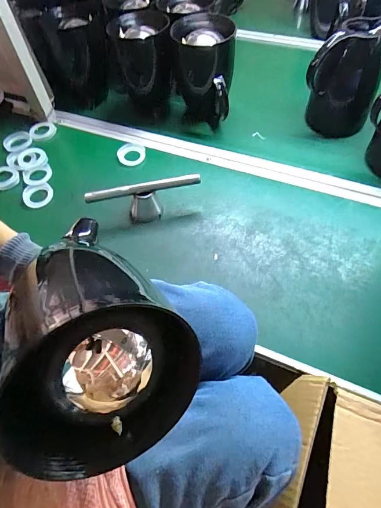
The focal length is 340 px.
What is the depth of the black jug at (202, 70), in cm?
73.5
